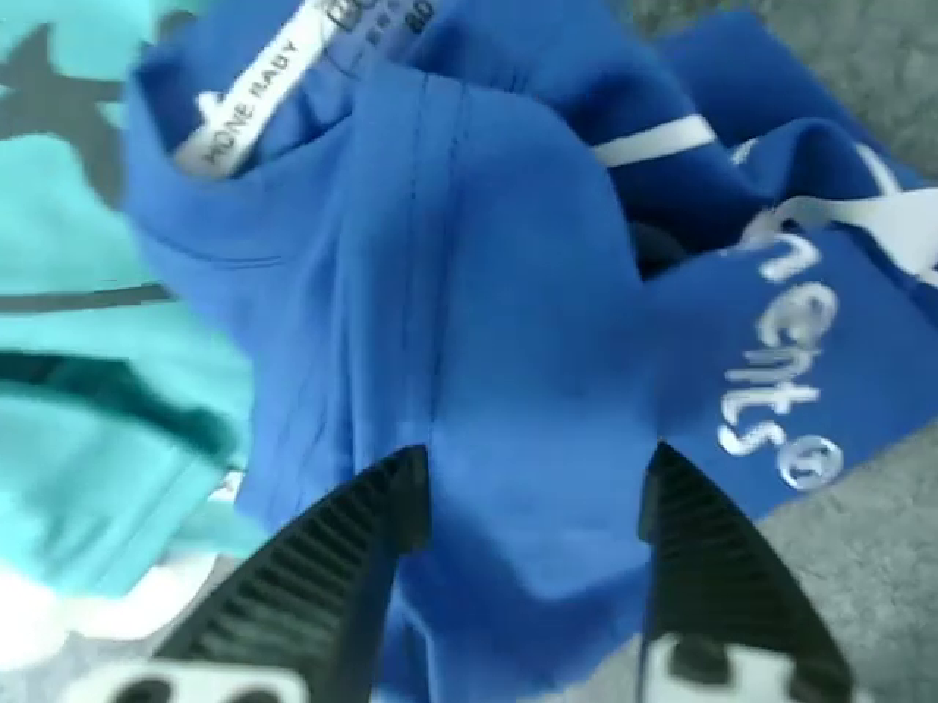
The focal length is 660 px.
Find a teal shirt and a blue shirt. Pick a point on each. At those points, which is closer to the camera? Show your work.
Teal shirt: at (115, 454), depth ~ 17.0 cm
Blue shirt: at (415, 257), depth ~ 11.5 cm
Depths: 11.5 < 17.0
Closer: blue shirt
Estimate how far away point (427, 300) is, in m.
0.12
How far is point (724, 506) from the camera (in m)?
0.10
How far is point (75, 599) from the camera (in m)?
0.19
